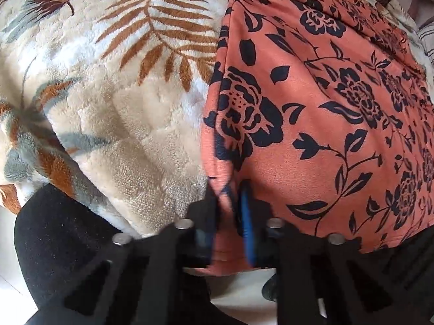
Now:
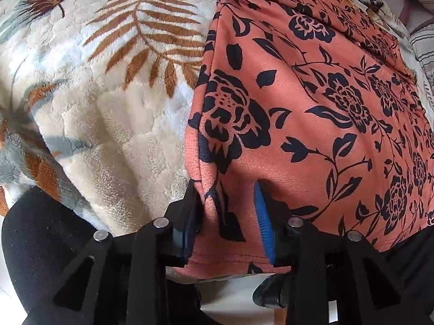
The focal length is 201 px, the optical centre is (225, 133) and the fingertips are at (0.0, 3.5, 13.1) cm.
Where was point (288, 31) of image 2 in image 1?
[300, 26]
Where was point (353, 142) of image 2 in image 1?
[364, 137]
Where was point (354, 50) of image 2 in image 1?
[365, 45]
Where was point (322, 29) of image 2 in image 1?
[333, 24]
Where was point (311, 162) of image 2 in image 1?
[321, 158]
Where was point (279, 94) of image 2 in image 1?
[292, 89]
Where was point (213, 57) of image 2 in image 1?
[227, 53]
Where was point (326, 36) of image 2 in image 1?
[337, 31]
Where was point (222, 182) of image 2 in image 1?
[236, 179]
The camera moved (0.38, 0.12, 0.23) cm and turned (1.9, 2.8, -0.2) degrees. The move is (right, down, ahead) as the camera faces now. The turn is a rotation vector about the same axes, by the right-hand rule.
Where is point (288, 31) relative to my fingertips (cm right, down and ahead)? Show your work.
Match in image 1: (300, 26)
Lens distortion: too large to triangulate
Depth by eye ≈ 20.2 cm
Right of the camera ≈ 7.2 cm
Down from the camera ≈ -11.7 cm
From the fingertips = (right, down, depth) − fingertips = (7.2, -11.7, 20.2) − (0.0, 3.5, 13.1) = (7.2, -15.2, 7.1) cm
If I closed now, would that point be between the fingertips? no
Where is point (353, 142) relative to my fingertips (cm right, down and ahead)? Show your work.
Match in image 1: (364, 137)
Lens distortion: too large to triangulate
Depth by eye ≈ 15.2 cm
Right of the camera ≈ 11.3 cm
Down from the camera ≈ 0.8 cm
From the fingertips = (right, down, depth) − fingertips = (11.3, 0.8, 15.2) − (0.0, 3.5, 13.1) = (11.3, -2.7, 2.1) cm
If I closed now, would that point be between the fingertips? no
